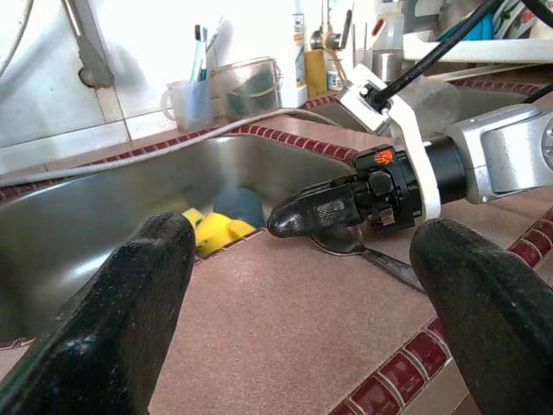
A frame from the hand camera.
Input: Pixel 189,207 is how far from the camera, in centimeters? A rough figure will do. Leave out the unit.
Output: 60
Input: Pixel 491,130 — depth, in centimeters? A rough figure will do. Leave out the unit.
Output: 22
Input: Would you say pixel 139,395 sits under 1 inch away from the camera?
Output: Nope.
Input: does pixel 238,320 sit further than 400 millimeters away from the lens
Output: Nope.
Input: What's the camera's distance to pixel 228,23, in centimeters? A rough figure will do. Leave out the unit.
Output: 64
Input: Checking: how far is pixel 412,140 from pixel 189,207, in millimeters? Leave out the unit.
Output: 444
